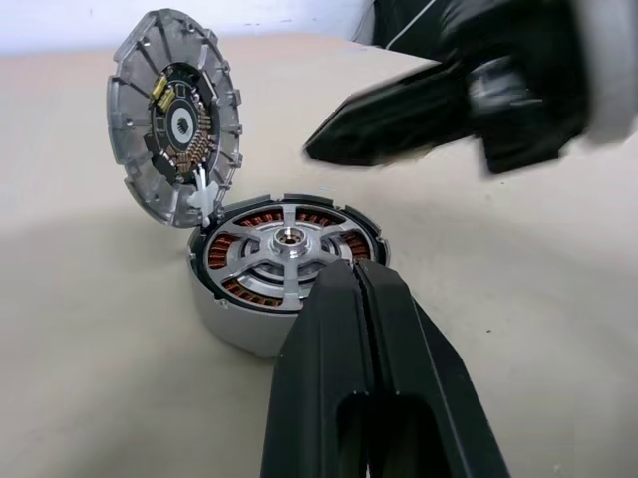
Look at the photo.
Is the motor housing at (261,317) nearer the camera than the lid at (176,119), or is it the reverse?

The motor housing, by the look of it.

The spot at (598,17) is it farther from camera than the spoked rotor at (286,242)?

no

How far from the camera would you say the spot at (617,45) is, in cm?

It's roughly 10.1 cm from the lens.

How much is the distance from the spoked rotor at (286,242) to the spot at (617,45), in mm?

It comes to 131 mm.

